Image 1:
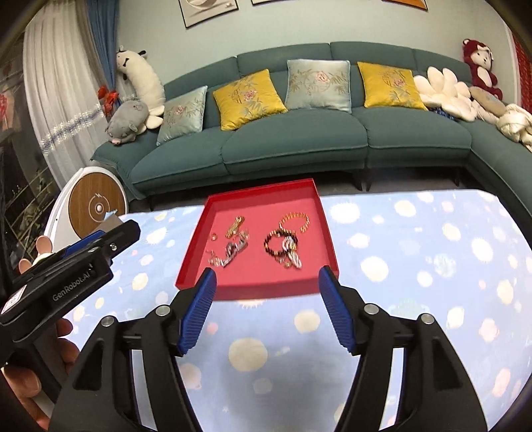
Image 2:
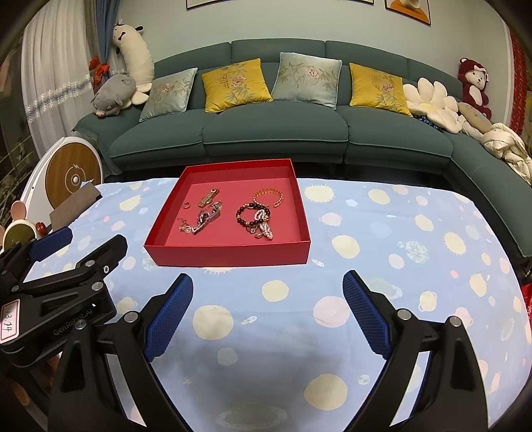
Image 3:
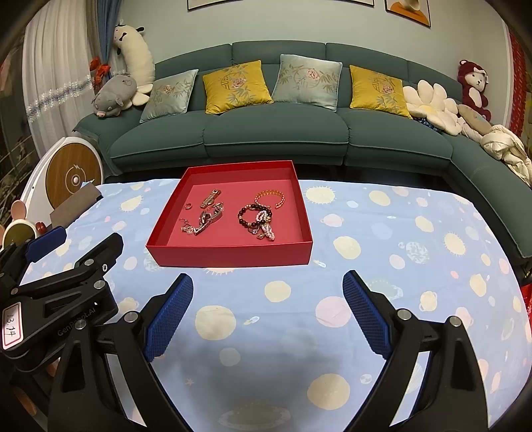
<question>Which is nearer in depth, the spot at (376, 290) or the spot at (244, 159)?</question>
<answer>the spot at (376, 290)</answer>
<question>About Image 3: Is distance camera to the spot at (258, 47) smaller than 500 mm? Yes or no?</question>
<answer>no</answer>
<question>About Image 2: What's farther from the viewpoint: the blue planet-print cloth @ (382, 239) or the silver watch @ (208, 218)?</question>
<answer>the silver watch</answer>
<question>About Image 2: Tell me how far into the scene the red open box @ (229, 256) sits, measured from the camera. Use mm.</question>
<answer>approx. 271 mm</answer>
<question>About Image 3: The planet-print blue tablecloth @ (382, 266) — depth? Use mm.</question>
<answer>approx. 273 mm</answer>
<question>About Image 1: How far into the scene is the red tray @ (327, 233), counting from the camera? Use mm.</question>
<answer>approx. 304 mm</answer>
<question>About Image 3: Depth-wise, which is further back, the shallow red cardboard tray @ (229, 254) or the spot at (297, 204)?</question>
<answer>the spot at (297, 204)</answer>
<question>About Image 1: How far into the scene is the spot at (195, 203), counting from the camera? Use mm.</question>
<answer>approx. 1314 mm</answer>
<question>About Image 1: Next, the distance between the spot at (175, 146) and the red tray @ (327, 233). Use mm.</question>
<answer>approx. 1141 mm</answer>
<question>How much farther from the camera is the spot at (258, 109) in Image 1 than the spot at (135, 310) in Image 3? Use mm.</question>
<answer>886 mm</answer>
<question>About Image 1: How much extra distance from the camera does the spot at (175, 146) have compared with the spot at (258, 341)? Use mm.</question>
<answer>approx. 886 mm</answer>
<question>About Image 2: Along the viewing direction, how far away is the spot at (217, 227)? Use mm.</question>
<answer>approx. 355 mm</answer>
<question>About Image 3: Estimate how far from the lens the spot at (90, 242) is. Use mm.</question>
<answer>approx. 334 mm</answer>
